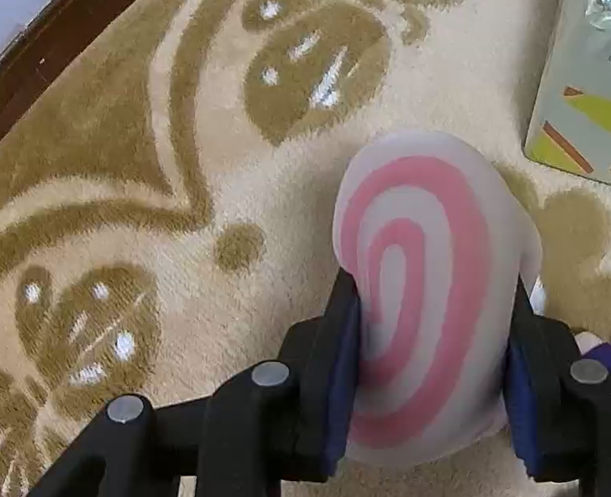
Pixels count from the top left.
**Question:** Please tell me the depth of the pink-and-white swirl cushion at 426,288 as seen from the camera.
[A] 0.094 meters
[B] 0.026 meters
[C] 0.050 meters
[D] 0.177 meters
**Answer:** A

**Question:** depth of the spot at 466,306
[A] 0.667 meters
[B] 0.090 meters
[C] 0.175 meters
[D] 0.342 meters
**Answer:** B

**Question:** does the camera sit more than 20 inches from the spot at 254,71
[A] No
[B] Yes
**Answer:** A

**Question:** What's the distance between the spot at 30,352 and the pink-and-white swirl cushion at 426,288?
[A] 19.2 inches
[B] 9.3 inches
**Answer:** B

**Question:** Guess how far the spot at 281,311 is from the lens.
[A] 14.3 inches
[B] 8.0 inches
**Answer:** B

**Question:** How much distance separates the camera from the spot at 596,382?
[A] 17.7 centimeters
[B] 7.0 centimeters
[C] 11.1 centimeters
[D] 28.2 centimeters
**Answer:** B

